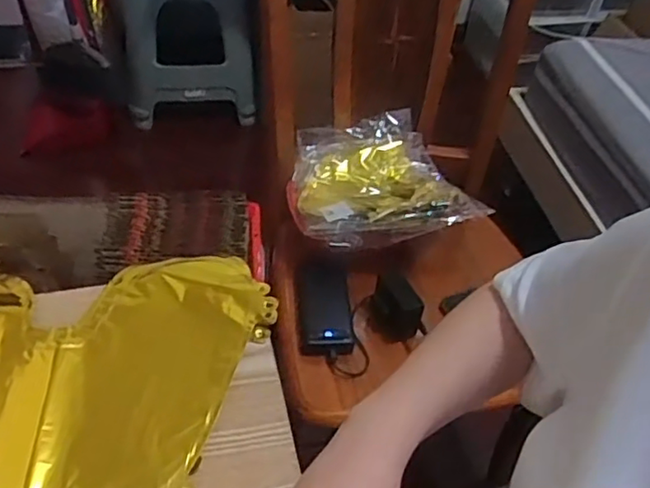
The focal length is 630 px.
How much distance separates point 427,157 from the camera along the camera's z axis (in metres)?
1.135

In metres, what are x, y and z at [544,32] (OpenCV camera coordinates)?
(0.846, -0.813, 2.428)

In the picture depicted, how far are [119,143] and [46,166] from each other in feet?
0.865

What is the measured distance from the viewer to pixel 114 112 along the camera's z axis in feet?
6.258

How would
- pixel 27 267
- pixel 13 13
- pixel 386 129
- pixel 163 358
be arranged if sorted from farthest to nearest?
1. pixel 13 13
2. pixel 386 129
3. pixel 27 267
4. pixel 163 358

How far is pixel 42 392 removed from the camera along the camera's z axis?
1.478 ft

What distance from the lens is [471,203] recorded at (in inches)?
38.79

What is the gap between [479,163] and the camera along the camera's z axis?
1.154m

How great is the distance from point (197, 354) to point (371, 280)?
530 mm

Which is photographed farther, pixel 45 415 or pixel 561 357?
pixel 45 415

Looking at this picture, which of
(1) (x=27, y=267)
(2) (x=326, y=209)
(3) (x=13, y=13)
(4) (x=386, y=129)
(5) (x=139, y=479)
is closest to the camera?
(5) (x=139, y=479)

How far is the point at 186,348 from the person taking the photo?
0.486 metres

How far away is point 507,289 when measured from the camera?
0.467 metres

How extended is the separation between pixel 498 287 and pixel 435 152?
2.289ft

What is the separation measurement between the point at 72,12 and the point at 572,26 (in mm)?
1836

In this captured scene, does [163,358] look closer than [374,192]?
Yes

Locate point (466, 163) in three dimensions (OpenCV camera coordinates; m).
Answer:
(0.256, -0.145, 1.142)

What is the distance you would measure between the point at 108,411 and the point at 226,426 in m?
0.085

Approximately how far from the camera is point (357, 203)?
0.993m

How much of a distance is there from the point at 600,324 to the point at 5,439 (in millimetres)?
384

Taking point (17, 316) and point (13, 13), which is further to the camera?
point (13, 13)

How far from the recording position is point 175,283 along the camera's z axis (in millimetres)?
522

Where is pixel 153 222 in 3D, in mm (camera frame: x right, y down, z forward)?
(-249, -32, 918)
